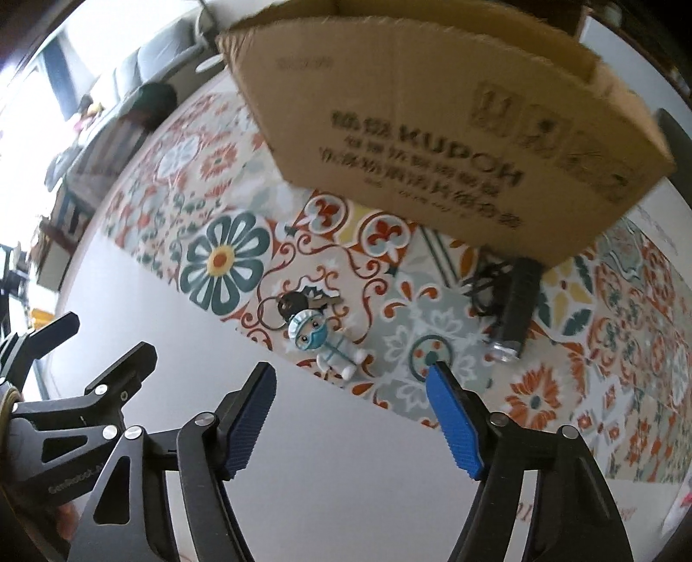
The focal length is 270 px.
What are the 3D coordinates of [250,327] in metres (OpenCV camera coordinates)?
(-0.074, 0.022, 0.188)

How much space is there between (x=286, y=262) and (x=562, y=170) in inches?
7.43

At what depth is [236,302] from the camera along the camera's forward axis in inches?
7.68

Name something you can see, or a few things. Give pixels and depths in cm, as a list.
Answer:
- box [454,130]: 9.8 cm

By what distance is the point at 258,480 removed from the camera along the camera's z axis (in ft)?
0.510

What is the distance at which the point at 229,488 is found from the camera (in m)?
0.154

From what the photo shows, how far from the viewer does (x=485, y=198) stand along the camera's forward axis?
131 mm

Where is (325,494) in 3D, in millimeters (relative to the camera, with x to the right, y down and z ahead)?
(-17, 137, 149)

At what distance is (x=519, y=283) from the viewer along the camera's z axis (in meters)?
0.150

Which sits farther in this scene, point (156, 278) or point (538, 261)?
point (156, 278)

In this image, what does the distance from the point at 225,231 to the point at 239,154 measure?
10.2 centimetres

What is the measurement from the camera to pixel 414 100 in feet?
0.301

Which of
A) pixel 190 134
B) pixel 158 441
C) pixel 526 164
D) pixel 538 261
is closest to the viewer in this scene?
pixel 158 441

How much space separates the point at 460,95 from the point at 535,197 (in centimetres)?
6.6

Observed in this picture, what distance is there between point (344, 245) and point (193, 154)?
24.9 cm

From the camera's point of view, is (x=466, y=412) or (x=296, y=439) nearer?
(x=466, y=412)

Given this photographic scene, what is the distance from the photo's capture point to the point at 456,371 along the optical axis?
6.47 inches

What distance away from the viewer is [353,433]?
16.1 centimetres
